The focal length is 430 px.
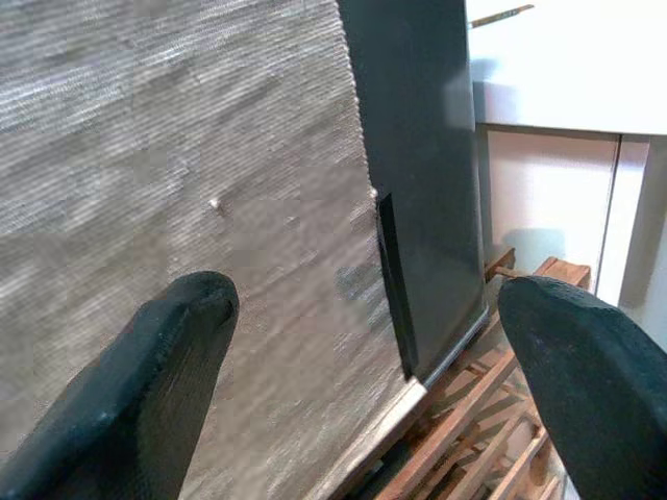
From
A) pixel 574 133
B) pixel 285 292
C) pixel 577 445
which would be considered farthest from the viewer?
pixel 574 133

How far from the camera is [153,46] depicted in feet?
0.388

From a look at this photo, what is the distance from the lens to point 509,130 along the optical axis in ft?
1.206

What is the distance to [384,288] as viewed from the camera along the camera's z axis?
229 mm

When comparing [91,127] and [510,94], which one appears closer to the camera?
[91,127]

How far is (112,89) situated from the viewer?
0.115 m

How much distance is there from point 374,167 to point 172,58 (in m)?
0.099

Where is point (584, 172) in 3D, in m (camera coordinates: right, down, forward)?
(0.200, -0.063, 0.343)

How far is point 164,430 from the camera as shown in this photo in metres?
0.065

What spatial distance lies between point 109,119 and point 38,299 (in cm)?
5.4

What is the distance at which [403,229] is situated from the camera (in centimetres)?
22.7

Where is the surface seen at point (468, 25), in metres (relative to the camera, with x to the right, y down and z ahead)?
(0.069, -0.118, 0.221)

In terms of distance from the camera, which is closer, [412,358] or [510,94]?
[412,358]

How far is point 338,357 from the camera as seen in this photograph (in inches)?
8.66

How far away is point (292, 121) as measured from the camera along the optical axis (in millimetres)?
156

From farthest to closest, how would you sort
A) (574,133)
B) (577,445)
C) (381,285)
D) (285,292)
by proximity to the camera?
1. (574,133)
2. (381,285)
3. (285,292)
4. (577,445)

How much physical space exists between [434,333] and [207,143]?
0.203 metres

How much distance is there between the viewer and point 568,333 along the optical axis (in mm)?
74

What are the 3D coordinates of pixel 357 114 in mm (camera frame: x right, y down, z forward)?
(9, -57, 178)

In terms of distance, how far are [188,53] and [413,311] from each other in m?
0.186

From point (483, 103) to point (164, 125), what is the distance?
0.308m

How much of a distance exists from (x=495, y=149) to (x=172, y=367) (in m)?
0.381

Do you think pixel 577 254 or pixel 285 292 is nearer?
pixel 285 292
